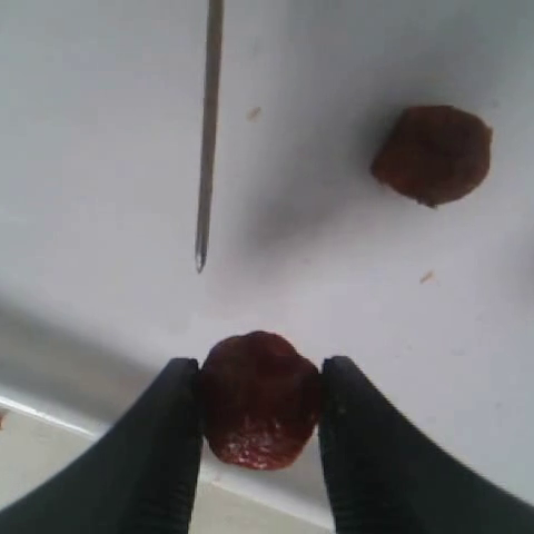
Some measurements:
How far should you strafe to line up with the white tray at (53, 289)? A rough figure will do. 5 cm left
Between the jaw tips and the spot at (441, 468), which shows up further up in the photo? the jaw tips
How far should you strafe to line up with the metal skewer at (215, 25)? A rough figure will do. 1 cm left
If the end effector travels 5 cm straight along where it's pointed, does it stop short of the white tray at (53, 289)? no
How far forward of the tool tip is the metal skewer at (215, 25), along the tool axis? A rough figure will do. 3 cm
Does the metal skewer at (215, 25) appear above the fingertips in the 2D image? yes
